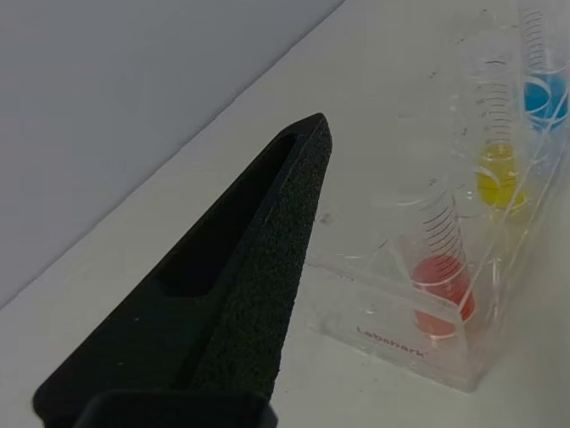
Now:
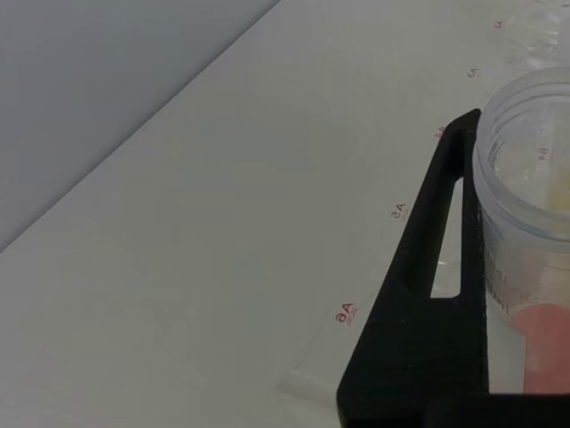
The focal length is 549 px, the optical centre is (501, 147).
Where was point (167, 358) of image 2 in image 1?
hidden
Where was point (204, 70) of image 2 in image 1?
[265, 71]
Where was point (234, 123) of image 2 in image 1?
[284, 110]
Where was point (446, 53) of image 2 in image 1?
[445, 60]
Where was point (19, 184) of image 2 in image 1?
[142, 147]
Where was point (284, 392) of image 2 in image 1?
[303, 286]
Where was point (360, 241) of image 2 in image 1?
[363, 194]
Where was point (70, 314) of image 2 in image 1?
[173, 232]
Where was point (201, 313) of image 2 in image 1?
hidden
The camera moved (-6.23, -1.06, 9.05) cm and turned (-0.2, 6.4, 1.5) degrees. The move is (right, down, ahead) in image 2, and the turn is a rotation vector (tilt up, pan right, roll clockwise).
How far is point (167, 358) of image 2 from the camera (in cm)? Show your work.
Same point in image 1: hidden, so can't triangulate
Depth by eye ≈ 20.9 cm
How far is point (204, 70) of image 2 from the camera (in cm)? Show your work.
Same point in image 1: (265, 71)
Lens distortion: small
Without the rotation = (265, 71) rotated by (0.2, -6.4, -1.5) degrees = (186, 72)
Disparity in x = 186 - 204 = -18 px
Pixels from centre = 186 - 501 = -315 px
Depth = (focal length × move right - pixels from centre × move ahead) / disparity = (549 × (-6.23) - (-315) × 9.05) / (-18) = (-3420.27 - (-2850.75)) / (-18) = -569.52 / (-18) = 31.6 cm
